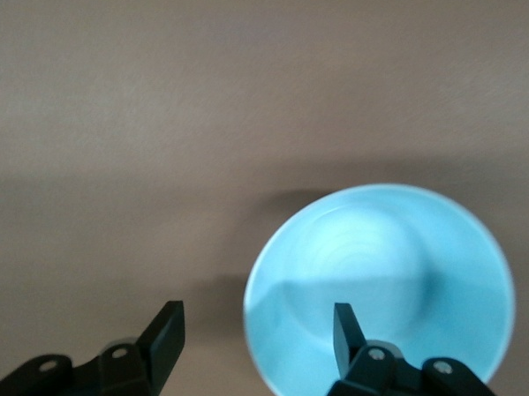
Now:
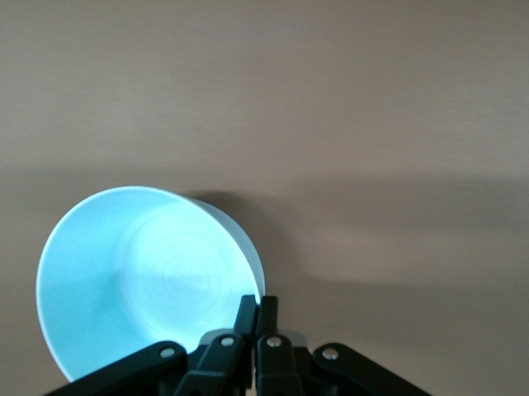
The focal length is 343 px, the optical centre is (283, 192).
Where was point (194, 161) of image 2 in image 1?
[314, 119]
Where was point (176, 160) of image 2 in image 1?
[292, 119]
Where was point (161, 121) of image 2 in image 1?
[273, 76]
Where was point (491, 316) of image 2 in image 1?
out of view
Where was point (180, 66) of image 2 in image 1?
[294, 12]
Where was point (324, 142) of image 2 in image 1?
[456, 88]
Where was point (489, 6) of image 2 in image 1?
out of view
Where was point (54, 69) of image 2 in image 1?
[143, 23]
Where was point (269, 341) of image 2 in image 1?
on the gripper
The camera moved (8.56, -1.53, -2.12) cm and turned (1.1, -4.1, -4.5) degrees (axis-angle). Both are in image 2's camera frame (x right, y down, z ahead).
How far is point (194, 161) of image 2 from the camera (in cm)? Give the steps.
In image 1: (314, 119)
Lens distortion: small
Corrected for the turn = (314, 119) rotated by (-1.1, 4.1, 4.5) degrees = (344, 129)
Shift in x = 344 − 194 = 150 px
Pixels from centre = 344 − 283 = 61 px
Depth = (focal length × move right − pixels from centre × move ahead) / shift = (343 × 8.56 − 61 × (-2.12)) / 150 = (2936.08 − (-129.32)) / 150 = 3065.4 / 150 = 20.4 cm
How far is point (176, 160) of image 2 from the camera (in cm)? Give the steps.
In image 1: (292, 119)
Lens distortion: small
Corrected for the turn = (292, 119) rotated by (-1.1, 4.1, 4.5) degrees = (322, 127)
Shift in x = 322 − 176 = 146 px
Pixels from centre = 322 − 283 = 39 px
Depth = (focal length × move right − pixels from centre × move ahead) / shift = (343 × 8.56 − 39 × (-2.12)) / 146 = (2936.08 − (-82.68)) / 146 = 3018.76 / 146 = 20.7 cm
